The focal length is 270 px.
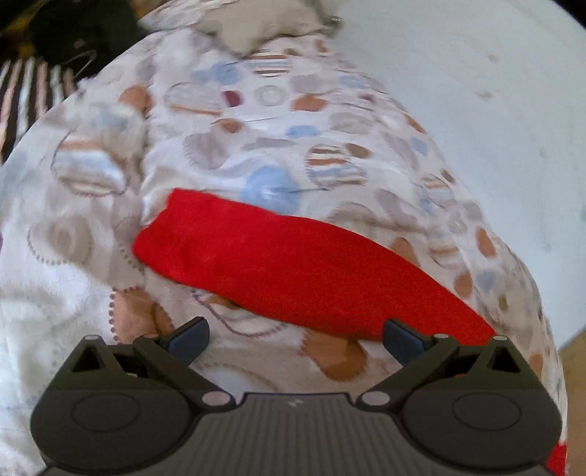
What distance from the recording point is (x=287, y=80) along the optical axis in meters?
0.393

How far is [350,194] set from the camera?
0.268 m

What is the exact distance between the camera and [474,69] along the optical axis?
0.882 m

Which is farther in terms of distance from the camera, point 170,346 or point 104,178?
point 104,178

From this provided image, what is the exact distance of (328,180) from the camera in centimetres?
27.2

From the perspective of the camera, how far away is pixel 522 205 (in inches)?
37.55

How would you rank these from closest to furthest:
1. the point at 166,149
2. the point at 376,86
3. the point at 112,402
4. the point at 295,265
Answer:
the point at 112,402 < the point at 295,265 < the point at 166,149 < the point at 376,86

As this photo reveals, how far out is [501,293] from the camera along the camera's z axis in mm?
398

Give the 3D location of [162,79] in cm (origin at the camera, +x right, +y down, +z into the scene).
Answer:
(-19.0, -24.9, 29.5)

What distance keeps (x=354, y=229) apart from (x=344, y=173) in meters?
0.075

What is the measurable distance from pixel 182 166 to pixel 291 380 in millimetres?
209

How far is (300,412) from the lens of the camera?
0.055 metres

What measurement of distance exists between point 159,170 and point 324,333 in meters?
0.200

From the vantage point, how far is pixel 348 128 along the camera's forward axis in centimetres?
34.8

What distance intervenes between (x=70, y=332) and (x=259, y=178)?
21.2cm

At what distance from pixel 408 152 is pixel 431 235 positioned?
0.200 metres

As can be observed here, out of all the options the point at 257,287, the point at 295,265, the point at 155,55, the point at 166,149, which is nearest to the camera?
the point at 257,287

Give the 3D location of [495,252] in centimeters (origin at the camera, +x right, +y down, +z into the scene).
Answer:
(36.5, -0.2, 40.0)

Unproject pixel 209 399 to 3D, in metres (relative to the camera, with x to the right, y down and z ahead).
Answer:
(-0.022, 0.036, 0.058)

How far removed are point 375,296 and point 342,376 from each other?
0.079m

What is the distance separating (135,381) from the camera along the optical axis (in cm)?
5.9

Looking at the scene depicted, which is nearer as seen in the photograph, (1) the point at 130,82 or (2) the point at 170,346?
(2) the point at 170,346

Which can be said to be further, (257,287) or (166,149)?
(166,149)
